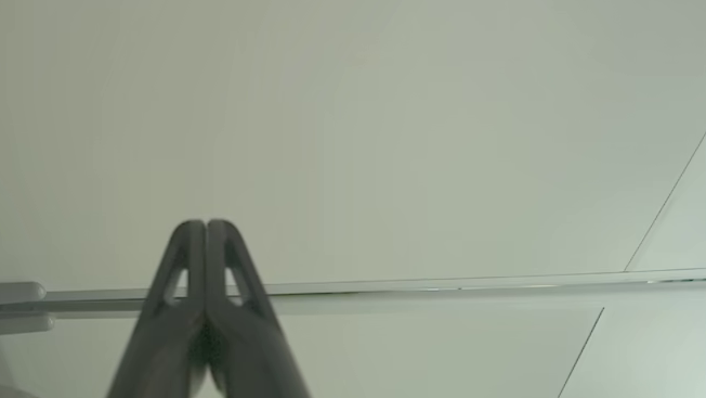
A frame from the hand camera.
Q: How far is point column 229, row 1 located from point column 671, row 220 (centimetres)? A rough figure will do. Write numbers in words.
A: seventy-eight centimetres
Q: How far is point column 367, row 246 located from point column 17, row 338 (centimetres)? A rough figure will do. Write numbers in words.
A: sixty-two centimetres
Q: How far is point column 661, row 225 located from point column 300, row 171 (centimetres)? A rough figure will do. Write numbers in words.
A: fifty-nine centimetres
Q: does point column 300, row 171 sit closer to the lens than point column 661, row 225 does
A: yes
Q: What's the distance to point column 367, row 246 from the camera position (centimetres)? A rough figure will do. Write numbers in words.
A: eighty-five centimetres
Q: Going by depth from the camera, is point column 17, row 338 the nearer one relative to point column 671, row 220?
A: yes
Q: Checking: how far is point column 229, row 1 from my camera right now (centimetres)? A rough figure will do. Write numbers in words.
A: fifty-nine centimetres
